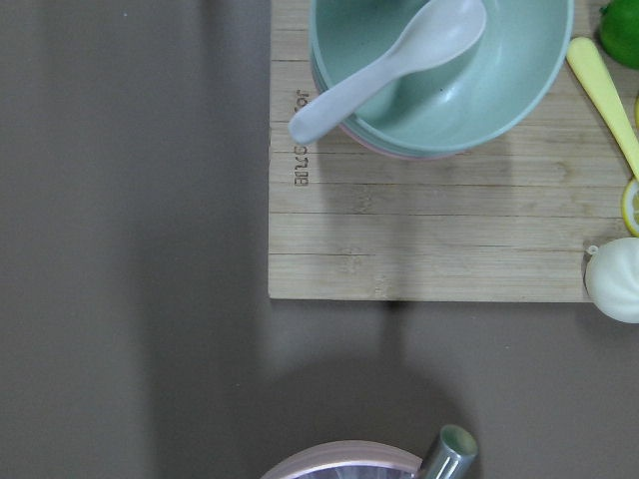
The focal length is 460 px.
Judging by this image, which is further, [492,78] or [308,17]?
[308,17]

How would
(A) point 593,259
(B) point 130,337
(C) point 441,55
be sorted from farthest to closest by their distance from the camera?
1. (B) point 130,337
2. (A) point 593,259
3. (C) point 441,55

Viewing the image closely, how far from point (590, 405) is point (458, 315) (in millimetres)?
121

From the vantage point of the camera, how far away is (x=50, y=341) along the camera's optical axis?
356mm

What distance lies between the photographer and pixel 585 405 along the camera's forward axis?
0.350m

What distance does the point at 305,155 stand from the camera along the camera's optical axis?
1.127ft

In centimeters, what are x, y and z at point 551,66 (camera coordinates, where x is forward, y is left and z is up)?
(24.5, -12.3, 9.1)

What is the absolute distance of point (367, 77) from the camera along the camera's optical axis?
24.2 centimetres

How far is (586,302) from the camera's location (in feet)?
1.144

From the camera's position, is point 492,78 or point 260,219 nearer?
point 492,78

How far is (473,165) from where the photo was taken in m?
0.343

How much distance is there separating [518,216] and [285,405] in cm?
22.7

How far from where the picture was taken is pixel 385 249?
1.129 feet

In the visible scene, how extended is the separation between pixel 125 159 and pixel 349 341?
22.2 centimetres

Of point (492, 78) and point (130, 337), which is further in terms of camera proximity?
point (130, 337)

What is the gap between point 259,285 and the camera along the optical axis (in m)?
0.353

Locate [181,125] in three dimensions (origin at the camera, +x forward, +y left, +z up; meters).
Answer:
(0.352, 0.106, 0.086)

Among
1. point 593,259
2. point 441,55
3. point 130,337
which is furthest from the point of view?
point 130,337

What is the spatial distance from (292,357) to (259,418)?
0.175 feet

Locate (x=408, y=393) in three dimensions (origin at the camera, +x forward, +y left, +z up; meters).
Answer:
(0.352, -0.067, -0.119)

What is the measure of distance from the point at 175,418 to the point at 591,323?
32.6 centimetres

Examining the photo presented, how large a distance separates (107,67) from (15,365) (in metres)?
0.242

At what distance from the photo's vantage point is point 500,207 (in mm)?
343
